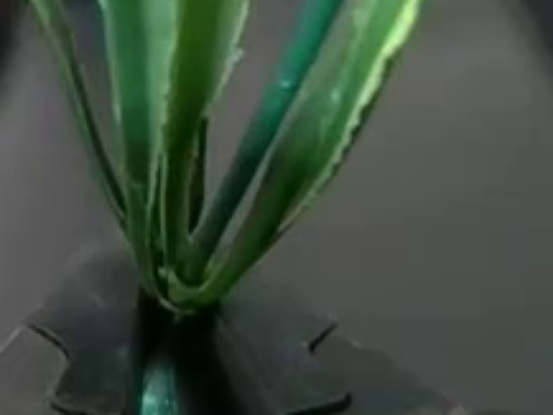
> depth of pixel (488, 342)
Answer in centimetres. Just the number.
34.8
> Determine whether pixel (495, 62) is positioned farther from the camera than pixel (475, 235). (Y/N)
Y
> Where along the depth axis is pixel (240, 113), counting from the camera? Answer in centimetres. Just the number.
45.5
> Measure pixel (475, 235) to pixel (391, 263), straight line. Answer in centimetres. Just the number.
4.1
